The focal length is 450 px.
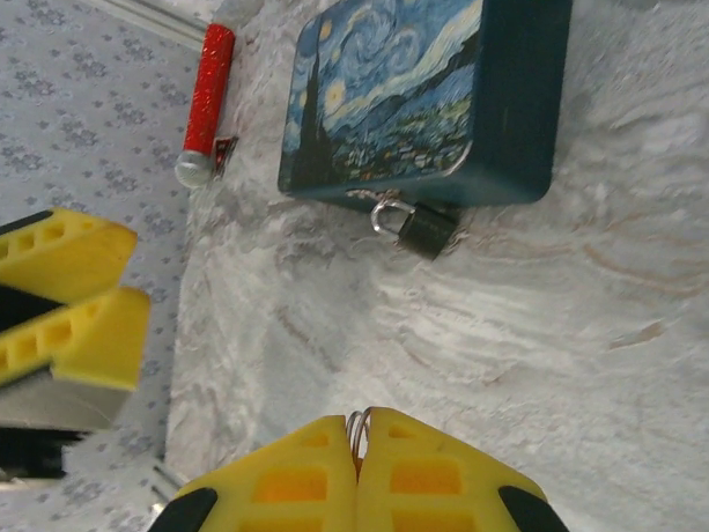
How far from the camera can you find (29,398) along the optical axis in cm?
13.1

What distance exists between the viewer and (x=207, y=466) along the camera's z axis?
54.1 centimetres

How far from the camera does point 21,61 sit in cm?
63.6

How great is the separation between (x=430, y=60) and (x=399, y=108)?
2.7cm

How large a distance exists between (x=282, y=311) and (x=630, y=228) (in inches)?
12.55

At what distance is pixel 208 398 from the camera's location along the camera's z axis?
0.563 meters

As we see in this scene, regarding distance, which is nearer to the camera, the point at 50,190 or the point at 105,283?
the point at 105,283

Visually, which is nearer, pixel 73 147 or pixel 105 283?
pixel 105 283

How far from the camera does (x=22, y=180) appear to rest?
623 mm

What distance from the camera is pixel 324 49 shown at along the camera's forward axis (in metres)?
0.303

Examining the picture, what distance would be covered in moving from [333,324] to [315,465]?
1.021ft

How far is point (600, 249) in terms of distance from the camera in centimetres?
22.0

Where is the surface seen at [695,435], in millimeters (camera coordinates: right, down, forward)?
(138, 69, 182)

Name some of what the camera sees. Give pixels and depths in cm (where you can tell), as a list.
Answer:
- tin (420,94): 22.5 cm
- key (354,421)

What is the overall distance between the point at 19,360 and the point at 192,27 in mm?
807

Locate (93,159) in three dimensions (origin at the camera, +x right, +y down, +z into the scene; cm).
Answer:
(-39.9, -16.3, 68.2)

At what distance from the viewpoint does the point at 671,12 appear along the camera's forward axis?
0.209 metres

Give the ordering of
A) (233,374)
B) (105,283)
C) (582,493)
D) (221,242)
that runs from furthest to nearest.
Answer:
(221,242) > (233,374) > (582,493) > (105,283)
